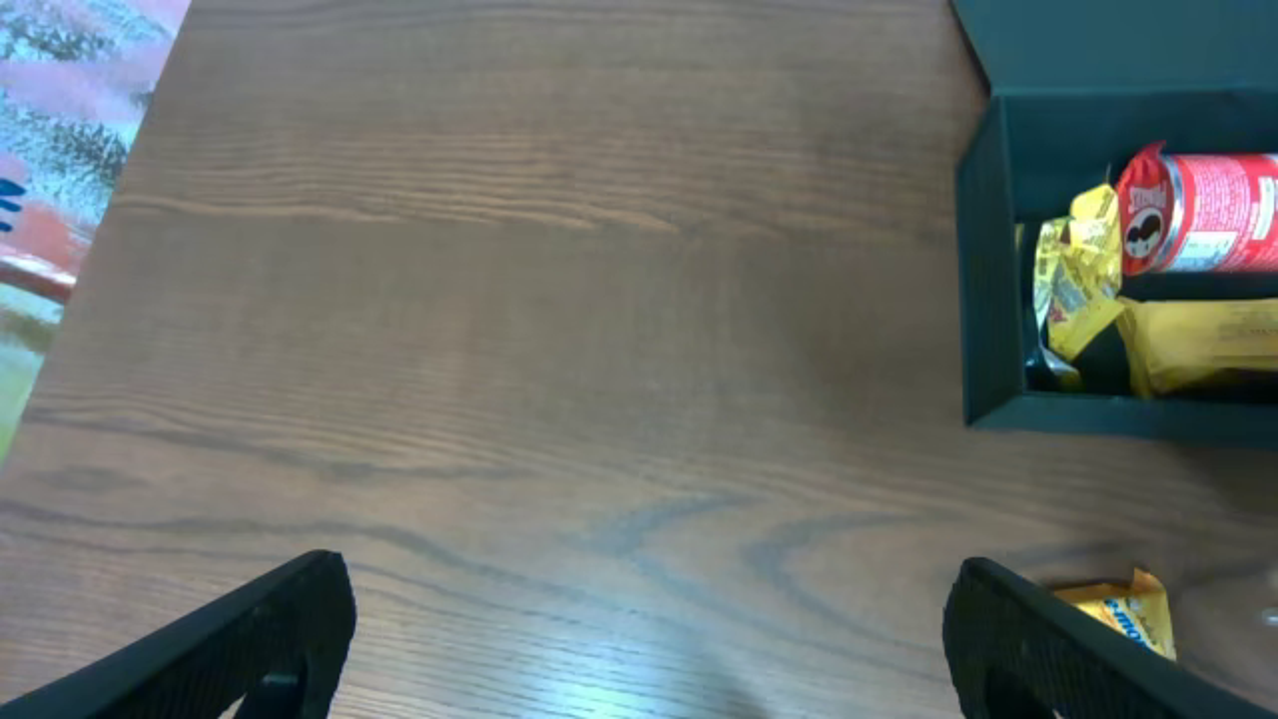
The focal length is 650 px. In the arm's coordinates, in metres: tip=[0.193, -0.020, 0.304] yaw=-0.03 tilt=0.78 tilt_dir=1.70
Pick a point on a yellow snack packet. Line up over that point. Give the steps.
Yellow snack packet: pixel (1195, 340)
Where the gripper would land: (717, 574)
Error right in the image ~ 0.267 m
Error up in the image ~ 0.126 m
Image right, in the arm's axes = (cos(yaw), sin(yaw)) = (cos(-0.03), sin(-0.03)) = (1.000, -0.030)
Image up, in the arm's axes = (-sin(yaw), cos(yaw)) = (0.030, 1.000)
Move = error right * image right + error up * image up = 0.267 * (1.000, -0.030) + 0.126 * (0.030, 1.000) = (0.271, 0.118) m
Goal = tip + move = (0.193, -0.020) + (0.271, 0.118) = (0.464, 0.098) m
Length of the move = sqrt(0.271**2 + 0.118**2) = 0.296 m
Lined up already (within 0.02 m)? 0.296 >= 0.02, so no
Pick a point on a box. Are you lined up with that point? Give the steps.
Box: pixel (1115, 72)
Where the gripper would land: (717, 574)
Error right in the image ~ 0.236 m
Error up in the image ~ 0.275 m
Image right, in the arm's axes = (cos(yaw), sin(yaw)) = (cos(-0.03), sin(-0.03)) = (1.000, -0.030)
Image up, in the arm's axes = (-sin(yaw), cos(yaw)) = (0.030, 1.000)
Move = error right * image right + error up * image up = 0.236 * (1.000, -0.030) + 0.275 * (0.030, 1.000) = (0.244, 0.268) m
Goal = tip + move = (0.193, -0.020) + (0.244, 0.268) = (0.437, 0.248) m
Length of the move = sqrt(0.244**2 + 0.268**2) = 0.362 m
Lined up (within 0.02 m)? 0.362 >= 0.02, so no
